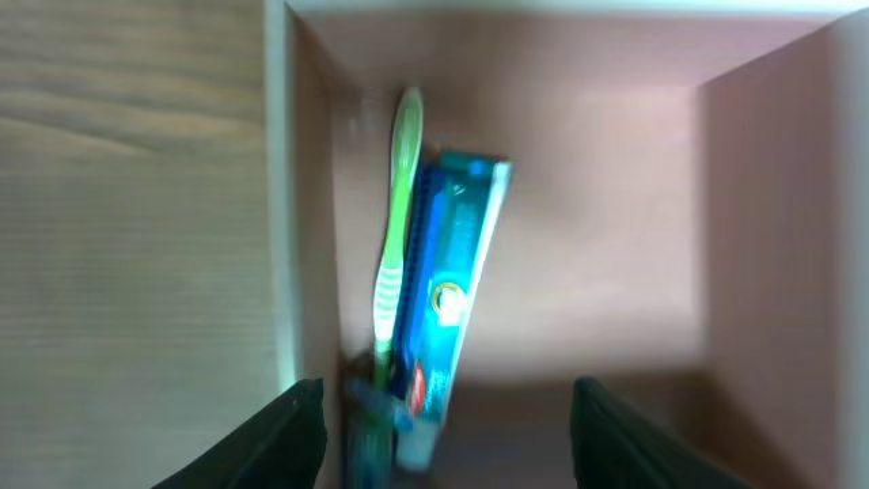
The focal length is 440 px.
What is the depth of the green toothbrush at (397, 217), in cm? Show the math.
Actual span ~ 13.8 cm
Opposite edges: (378, 389), (412, 87)
Span in the image = sqrt((412 - 378)**2 + (389 - 87)**2) = 304 px
Distance from the camera = focal length * actual span / span in the image = 440 * 13.8 / 304 = 20.0 cm
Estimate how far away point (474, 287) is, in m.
0.195
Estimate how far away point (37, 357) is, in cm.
19.9
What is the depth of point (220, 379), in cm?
20.7
